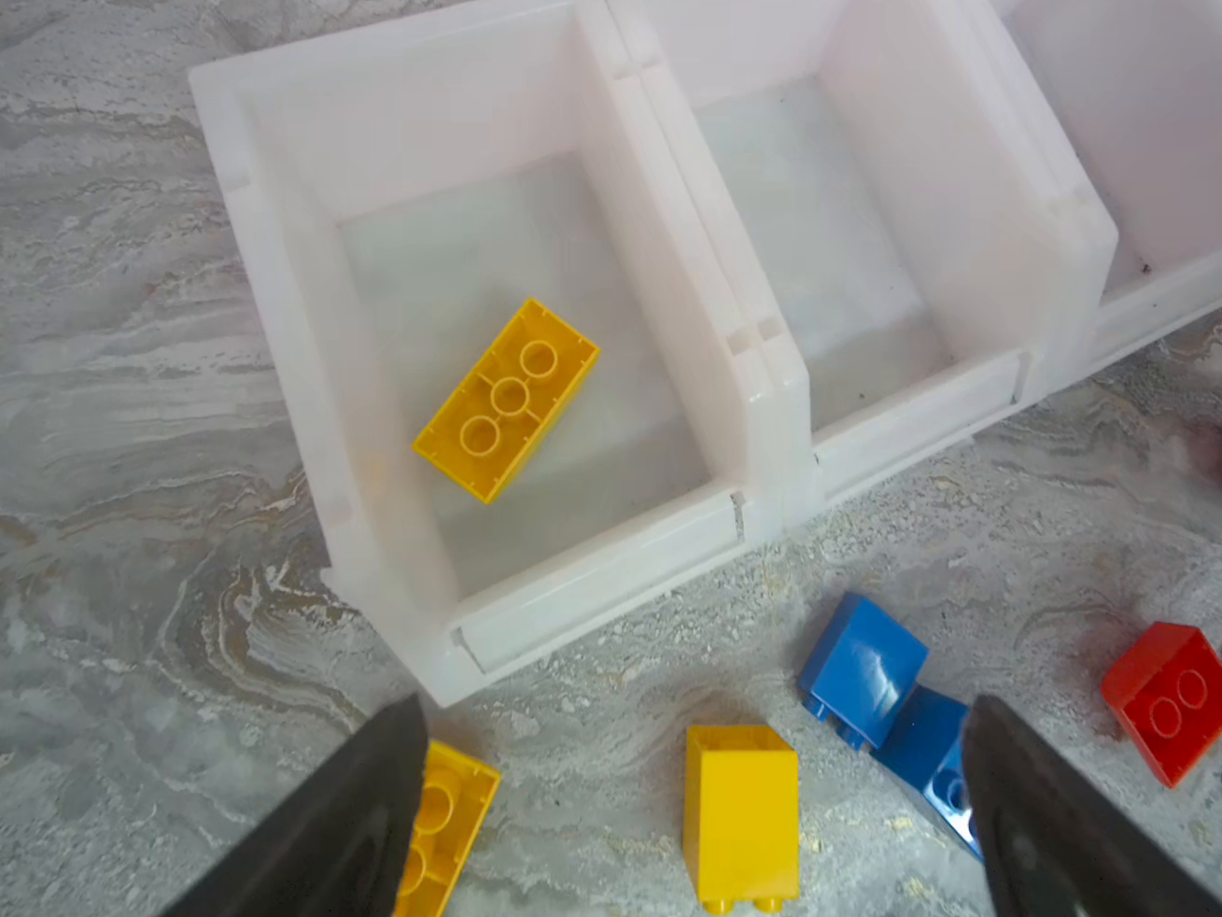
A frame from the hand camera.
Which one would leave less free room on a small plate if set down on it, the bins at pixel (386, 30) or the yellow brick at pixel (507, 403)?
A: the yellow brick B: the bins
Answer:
B: the bins
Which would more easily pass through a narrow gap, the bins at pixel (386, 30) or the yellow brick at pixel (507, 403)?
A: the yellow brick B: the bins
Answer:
A: the yellow brick
